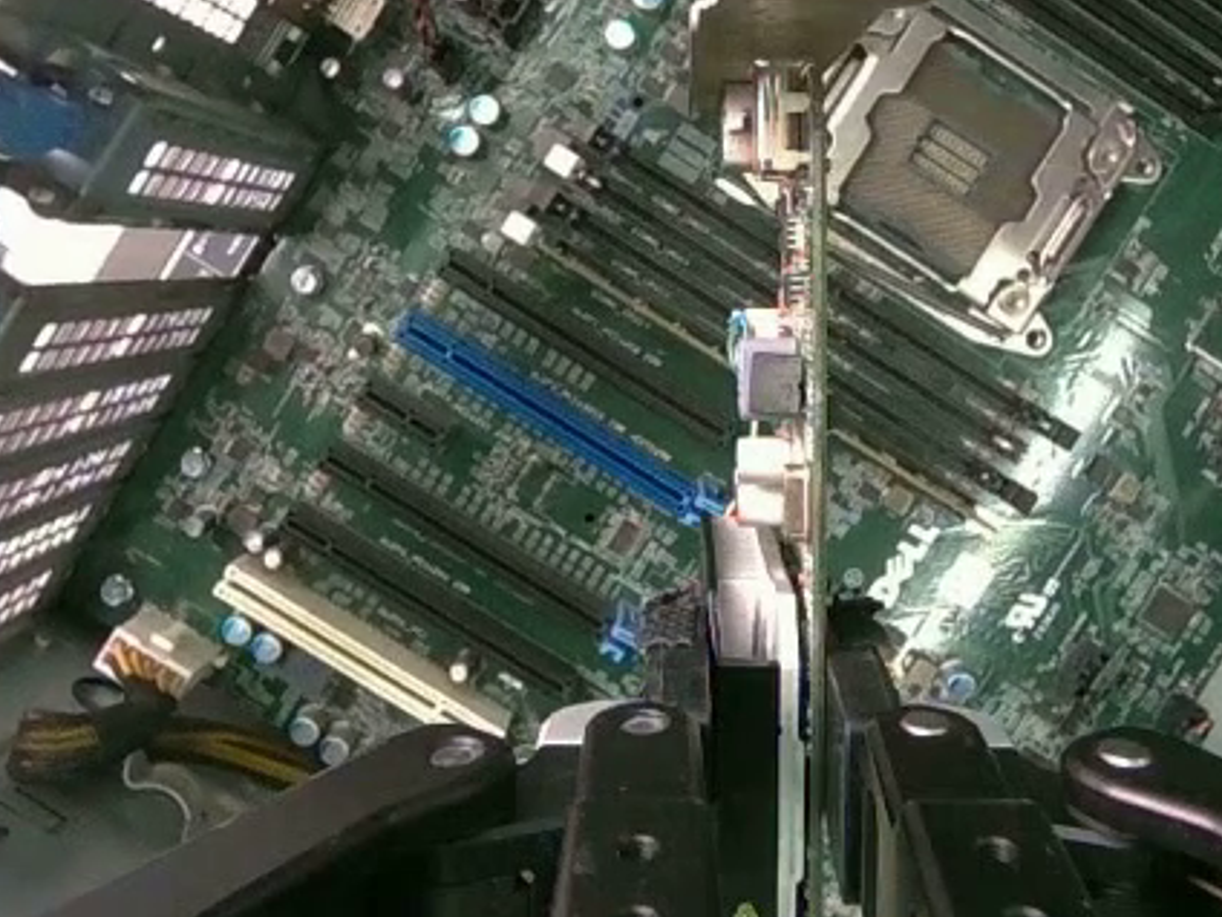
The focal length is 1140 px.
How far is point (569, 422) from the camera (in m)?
0.301
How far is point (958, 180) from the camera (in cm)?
30.6
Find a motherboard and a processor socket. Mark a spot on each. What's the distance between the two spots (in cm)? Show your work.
Motherboard: pixel (448, 454), depth ≈ 30.8 cm
Processor socket: pixel (978, 160), depth ≈ 30.6 cm
Difference across the image ≈ 16.4 cm
Depth difference = 30.8 - 30.6 = 0.2 cm
Total distance = √(difference across the image² + depth difference²) = √(16.4² + 0.2²) = 16.4 cm
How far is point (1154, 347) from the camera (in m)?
0.312
